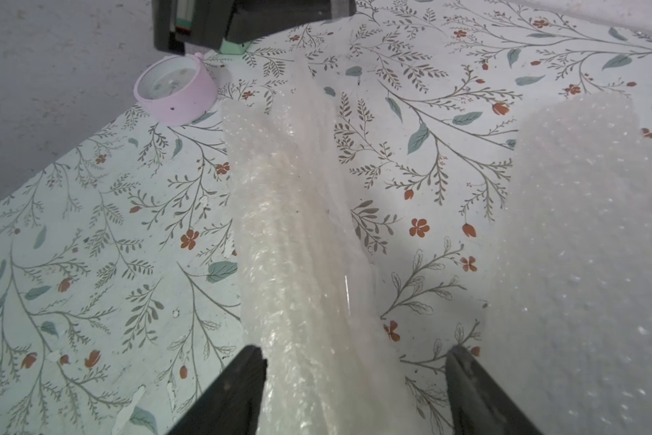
Set the gripper width for the pink round container: how wide is it?
[A] 8.1 centimeters [B] 14.6 centimeters [C] 26.3 centimeters
Answer:
A
How far is the pink round container from where the picture was taken?
[A] 19.9 centimeters [B] 34.8 centimeters [C] 60.6 centimeters
Answer:
B
